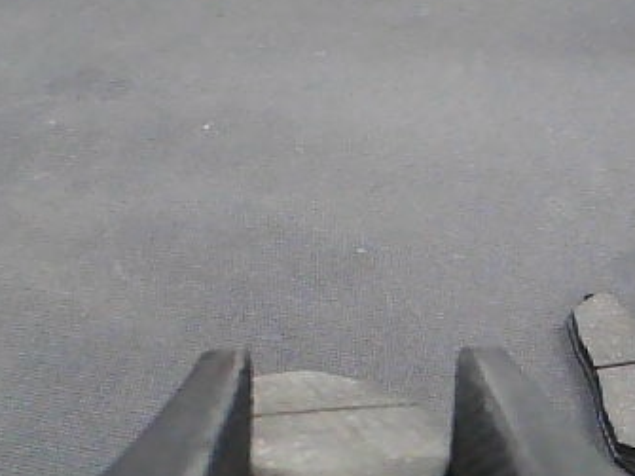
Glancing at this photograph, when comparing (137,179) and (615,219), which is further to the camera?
(137,179)

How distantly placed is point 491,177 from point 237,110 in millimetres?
197

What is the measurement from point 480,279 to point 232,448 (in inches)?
16.62

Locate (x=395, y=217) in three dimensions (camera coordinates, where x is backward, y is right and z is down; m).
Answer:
(-0.562, 0.047, -0.013)

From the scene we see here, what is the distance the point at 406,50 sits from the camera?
714 mm

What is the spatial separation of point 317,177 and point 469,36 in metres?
0.204

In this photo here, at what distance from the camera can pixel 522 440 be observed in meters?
0.096

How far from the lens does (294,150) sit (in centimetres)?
62.6

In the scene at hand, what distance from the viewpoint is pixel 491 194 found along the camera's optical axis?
0.569 metres

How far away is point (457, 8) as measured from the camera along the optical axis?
2.482ft

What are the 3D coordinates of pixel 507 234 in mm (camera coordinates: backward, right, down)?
(-539, 110, -2)

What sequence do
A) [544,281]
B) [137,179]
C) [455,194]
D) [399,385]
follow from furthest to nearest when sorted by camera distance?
[137,179] → [455,194] → [544,281] → [399,385]

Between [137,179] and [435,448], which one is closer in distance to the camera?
[435,448]

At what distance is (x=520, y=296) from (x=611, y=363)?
0.071 meters

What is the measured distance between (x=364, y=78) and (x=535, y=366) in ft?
0.981

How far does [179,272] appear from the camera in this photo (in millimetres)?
546

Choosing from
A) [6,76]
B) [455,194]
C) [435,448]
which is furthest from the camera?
[6,76]

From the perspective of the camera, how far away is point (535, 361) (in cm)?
46.5

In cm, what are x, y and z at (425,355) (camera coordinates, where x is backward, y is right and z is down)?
(-47.7, 5.5, 5.9)

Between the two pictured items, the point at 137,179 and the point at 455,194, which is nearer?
the point at 455,194

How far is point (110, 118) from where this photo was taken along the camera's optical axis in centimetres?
68.2

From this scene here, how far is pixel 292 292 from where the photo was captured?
52.3 cm

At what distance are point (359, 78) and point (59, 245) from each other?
0.822ft
